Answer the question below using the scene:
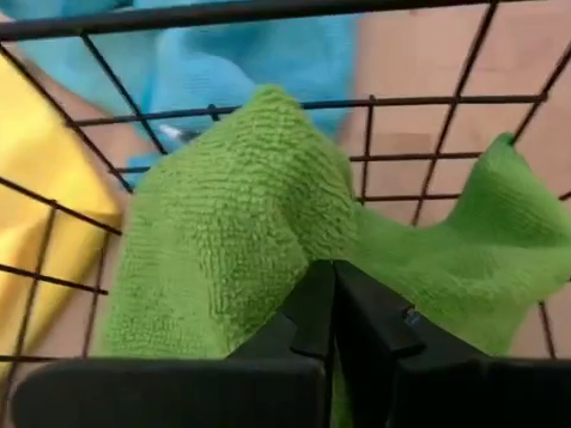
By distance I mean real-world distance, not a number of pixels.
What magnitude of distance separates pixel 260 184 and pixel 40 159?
194 mm

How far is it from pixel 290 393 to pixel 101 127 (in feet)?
0.817

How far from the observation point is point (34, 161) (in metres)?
0.232

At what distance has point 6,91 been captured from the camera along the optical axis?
25.6cm

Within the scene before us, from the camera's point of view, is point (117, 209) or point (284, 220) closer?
point (284, 220)

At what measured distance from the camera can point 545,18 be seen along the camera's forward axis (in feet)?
0.731

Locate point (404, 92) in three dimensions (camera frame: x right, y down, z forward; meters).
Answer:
(0.068, -0.070, 0.222)

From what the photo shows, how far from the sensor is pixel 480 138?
0.231m

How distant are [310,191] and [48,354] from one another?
0.183m

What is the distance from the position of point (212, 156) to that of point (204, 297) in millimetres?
38

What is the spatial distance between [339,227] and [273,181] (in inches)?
0.94

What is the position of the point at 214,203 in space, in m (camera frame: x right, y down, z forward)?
(-0.018, -0.003, 0.101)

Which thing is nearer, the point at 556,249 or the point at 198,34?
the point at 556,249

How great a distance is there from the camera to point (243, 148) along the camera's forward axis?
0.339 ft

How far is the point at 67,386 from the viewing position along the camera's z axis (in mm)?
35

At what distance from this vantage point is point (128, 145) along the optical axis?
23.9 centimetres

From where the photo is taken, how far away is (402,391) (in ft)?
0.186

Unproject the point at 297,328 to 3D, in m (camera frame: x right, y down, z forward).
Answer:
(0.002, 0.020, 0.067)

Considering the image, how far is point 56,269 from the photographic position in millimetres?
204

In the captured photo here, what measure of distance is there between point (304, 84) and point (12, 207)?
178 mm

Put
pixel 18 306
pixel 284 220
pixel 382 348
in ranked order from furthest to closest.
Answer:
pixel 18 306 > pixel 284 220 > pixel 382 348

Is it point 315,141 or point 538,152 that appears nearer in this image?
point 315,141

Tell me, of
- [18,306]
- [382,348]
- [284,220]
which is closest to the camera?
[382,348]
